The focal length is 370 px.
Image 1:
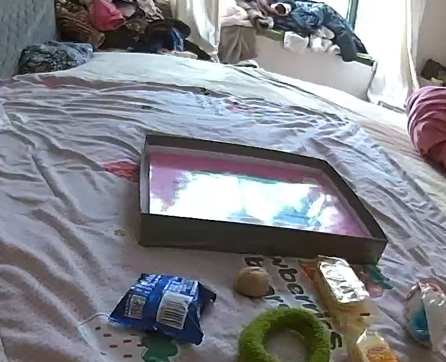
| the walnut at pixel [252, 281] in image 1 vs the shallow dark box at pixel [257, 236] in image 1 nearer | the walnut |
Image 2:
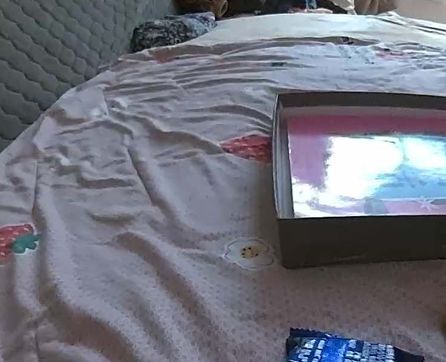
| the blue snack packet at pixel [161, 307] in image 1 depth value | 26 cm |
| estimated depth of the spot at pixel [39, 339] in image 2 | 19 cm |
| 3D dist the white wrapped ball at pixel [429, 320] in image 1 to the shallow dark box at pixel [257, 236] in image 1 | 20 cm |
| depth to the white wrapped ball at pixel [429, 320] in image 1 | 28 cm |
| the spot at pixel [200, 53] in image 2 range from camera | 77 cm |
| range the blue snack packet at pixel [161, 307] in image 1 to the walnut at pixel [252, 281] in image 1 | 10 cm |
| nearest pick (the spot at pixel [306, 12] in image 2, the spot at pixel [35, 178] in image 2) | the spot at pixel [35, 178] in image 2 |
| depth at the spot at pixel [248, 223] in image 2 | 27 cm |
